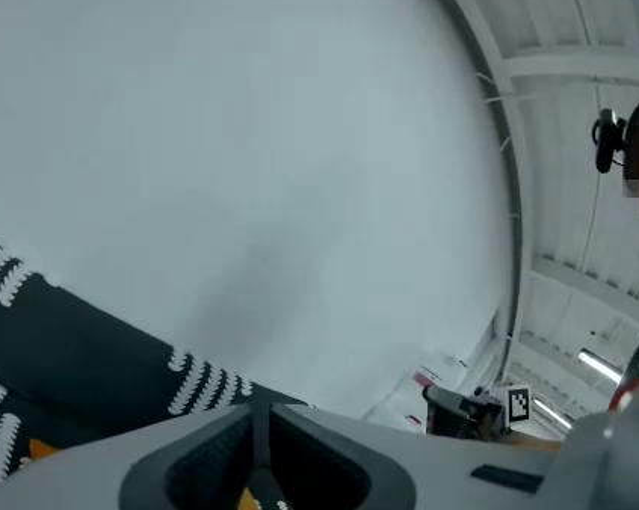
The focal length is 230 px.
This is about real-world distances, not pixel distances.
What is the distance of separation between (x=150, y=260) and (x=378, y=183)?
0.709m

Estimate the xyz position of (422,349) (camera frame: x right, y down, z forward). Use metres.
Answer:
(0.635, 0.539, 1.287)

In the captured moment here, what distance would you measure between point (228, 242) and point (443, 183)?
95.2 cm

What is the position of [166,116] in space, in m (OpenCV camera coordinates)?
(-0.292, -0.302, 0.380)

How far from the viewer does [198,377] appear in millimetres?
490

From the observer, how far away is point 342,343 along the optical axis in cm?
85.9

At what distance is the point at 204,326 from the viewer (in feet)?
1.697

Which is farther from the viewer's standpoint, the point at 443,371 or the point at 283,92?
the point at 443,371

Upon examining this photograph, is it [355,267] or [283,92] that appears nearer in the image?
[283,92]

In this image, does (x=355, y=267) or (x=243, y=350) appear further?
(x=355, y=267)

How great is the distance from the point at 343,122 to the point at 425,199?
493mm

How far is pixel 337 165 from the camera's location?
66.1 cm

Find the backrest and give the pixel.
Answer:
(43, 332)

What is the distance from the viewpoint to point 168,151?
0.398m

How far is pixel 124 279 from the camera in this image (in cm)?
38.2

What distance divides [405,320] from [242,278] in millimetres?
848

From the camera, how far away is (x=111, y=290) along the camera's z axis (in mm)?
365

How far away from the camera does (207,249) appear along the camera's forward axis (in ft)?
1.604
